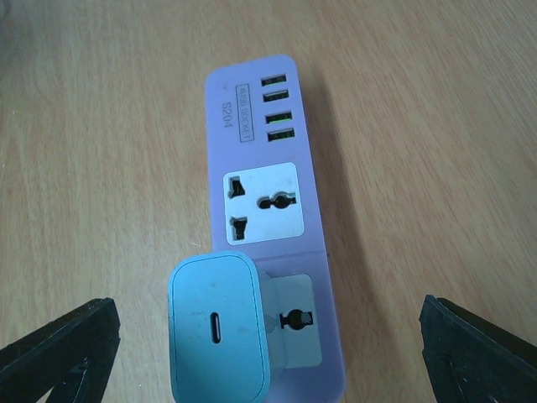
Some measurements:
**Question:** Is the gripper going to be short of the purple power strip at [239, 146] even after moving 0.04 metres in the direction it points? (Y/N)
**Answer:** Y

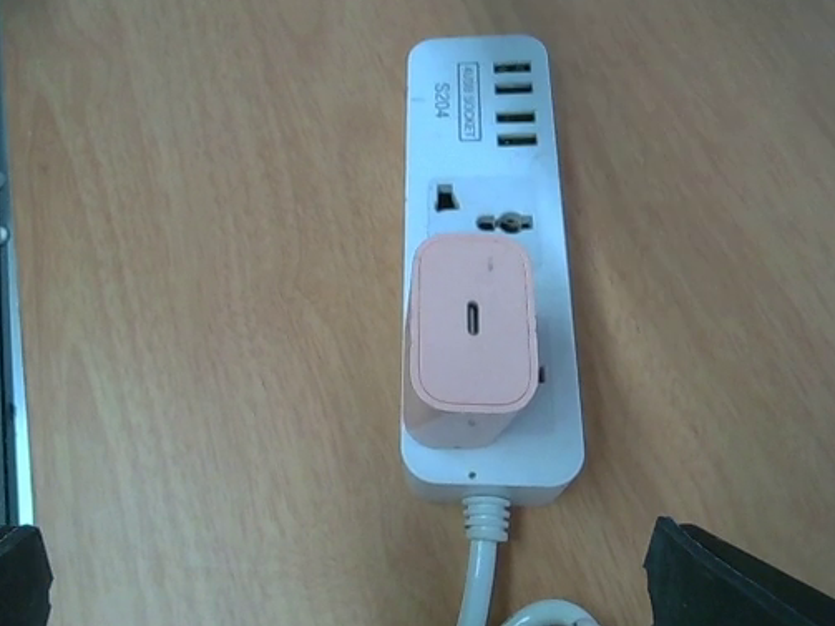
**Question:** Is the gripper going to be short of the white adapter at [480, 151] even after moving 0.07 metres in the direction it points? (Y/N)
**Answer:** Y

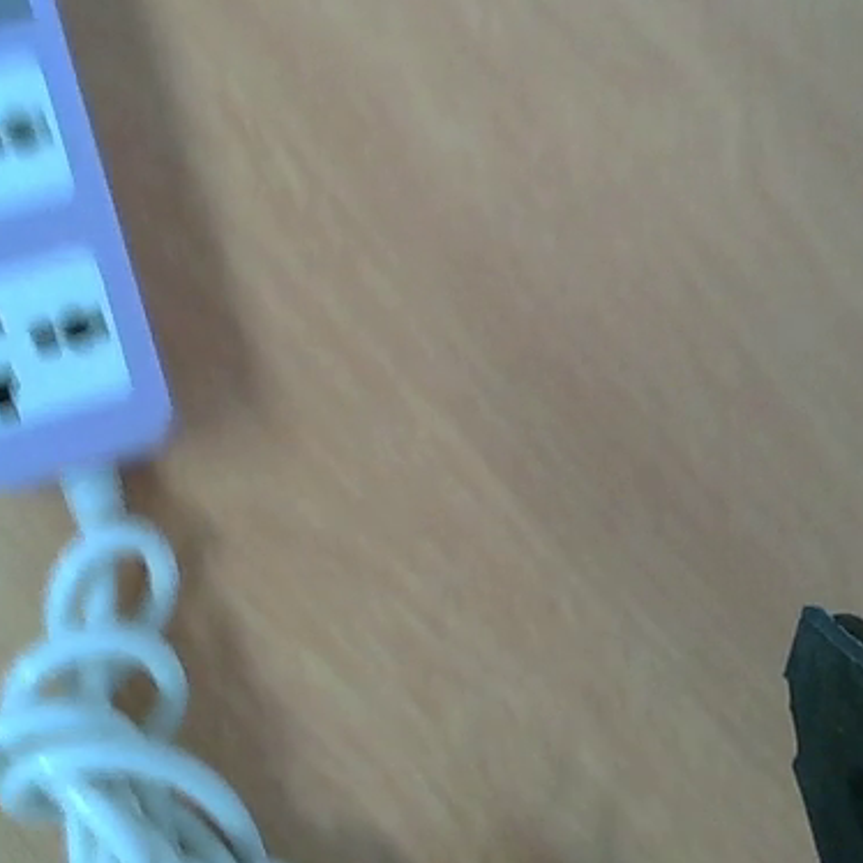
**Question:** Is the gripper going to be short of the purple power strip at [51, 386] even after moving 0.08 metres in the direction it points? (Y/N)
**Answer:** Y

